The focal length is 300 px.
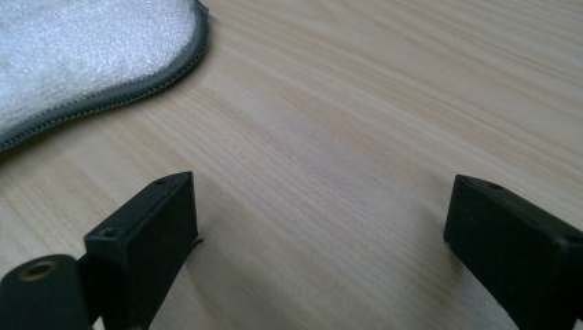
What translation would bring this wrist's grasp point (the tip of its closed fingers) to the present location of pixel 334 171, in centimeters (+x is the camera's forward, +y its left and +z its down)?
(0.2, -0.8, -0.4)

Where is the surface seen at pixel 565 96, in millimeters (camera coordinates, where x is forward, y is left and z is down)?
(132, -122, -30)

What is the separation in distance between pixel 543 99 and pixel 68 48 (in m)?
0.213

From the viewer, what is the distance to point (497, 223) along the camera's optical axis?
69 mm

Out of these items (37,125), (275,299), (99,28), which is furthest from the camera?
(99,28)

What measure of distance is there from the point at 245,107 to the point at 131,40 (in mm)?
66

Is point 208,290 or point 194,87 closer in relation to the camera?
point 208,290

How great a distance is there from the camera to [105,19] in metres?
0.145

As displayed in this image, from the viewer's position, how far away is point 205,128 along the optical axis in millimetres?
123

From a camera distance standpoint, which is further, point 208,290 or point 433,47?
point 433,47

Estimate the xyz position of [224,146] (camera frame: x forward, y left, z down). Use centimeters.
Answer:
(12.0, 2.6, -0.7)

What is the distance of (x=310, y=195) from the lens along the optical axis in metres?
0.111

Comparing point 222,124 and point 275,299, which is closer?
point 275,299

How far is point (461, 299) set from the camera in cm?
9.5

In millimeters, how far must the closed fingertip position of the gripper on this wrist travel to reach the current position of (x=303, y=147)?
15

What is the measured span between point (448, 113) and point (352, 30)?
0.063 meters

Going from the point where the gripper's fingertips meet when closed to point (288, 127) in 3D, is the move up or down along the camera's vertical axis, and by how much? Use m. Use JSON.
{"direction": "up", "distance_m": 0.022}

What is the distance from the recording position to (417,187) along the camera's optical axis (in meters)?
0.111

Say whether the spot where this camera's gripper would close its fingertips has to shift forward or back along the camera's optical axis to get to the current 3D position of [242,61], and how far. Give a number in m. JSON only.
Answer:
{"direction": "forward", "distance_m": 0.028}

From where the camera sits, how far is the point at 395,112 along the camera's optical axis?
0.127 meters

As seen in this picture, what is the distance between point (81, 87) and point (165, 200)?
91mm

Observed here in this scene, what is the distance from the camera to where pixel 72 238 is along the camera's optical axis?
104 mm

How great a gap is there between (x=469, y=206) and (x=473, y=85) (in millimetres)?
82

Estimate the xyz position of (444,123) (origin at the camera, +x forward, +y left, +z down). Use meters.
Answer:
(0.126, -0.065, -0.018)

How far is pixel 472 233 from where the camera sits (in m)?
0.077

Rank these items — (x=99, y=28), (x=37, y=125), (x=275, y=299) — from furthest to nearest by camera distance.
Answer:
(x=99, y=28), (x=37, y=125), (x=275, y=299)

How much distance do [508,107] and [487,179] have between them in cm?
3.9
